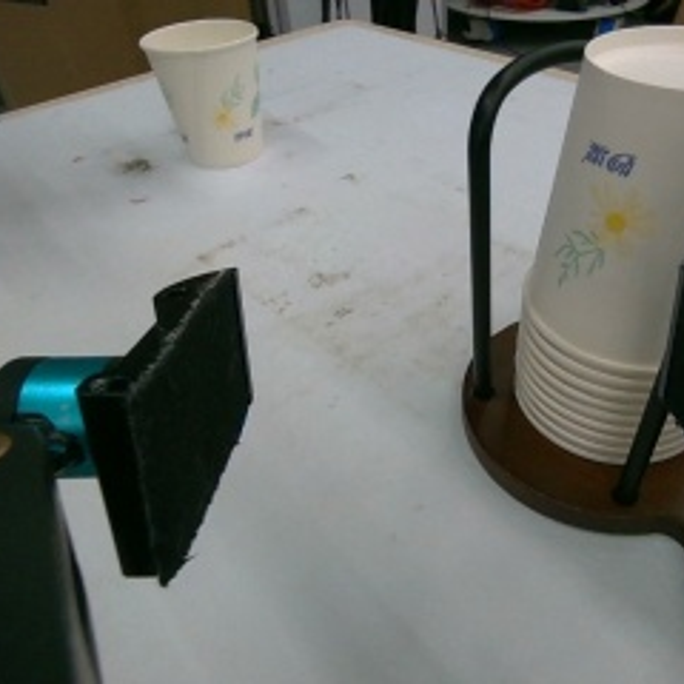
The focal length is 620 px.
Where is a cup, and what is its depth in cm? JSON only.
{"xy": [218, 95], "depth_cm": 40.1}
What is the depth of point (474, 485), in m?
0.22
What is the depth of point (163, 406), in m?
0.08
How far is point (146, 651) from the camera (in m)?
0.18
